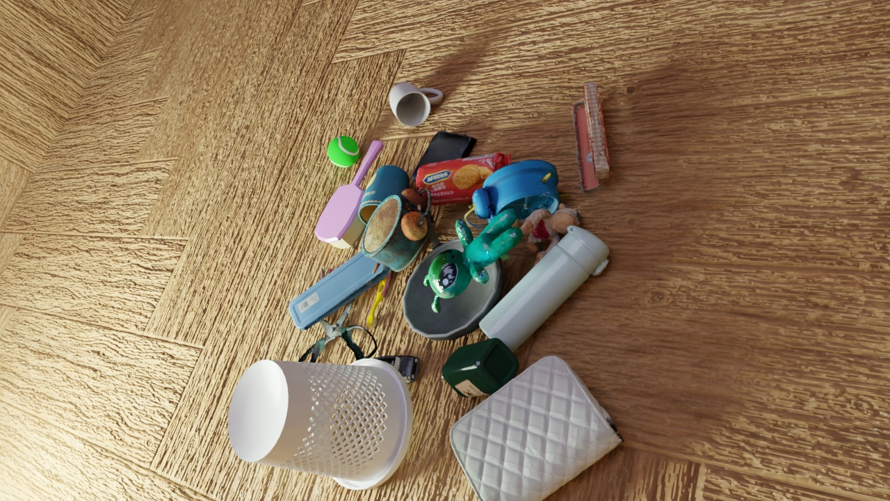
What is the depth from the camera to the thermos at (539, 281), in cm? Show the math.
Opposite edges: (597, 236), (500, 339)
Real size parallel to the image plane ≈ 20.1 cm
Apparent size = sqrt((597 - 500)^2 + (339 - 236)^2) = 141 px
Focal length ≈ 640 px
Depth = focal length * real size / apparent size = 640 * 20.1 / 141 = 91.2 cm
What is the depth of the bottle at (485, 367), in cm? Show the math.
Opposite edges: (451, 388), (507, 346)
Real size parallel to the image plane ≈ 9.8 cm
Apparent size = sqrt((507 - 451)^2 + (388 - 346)^2) = 70 px
Depth = focal length * real size / apparent size = 640 * 9.8 / 70 = 89.6 cm
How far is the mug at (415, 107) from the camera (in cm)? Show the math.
Opposite edges: (388, 97), (443, 97)
Real size parallel to the image plane ≈ 11.0 cm
Apparent size = 443 - 388 = 55 px
Depth = focal length * real size / apparent size = 640 * 11.0 / 55 = 128.0 cm
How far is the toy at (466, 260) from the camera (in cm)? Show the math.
Opposite edges: (513, 209), (433, 312)
Real size parallel to the image plane ≈ 19.2 cm
Apparent size = sqrt((513 - 433)^2 + (312 - 209)^2) = 130 px
Depth = focal length * real size / apparent size = 640 * 19.2 / 130 = 94.5 cm
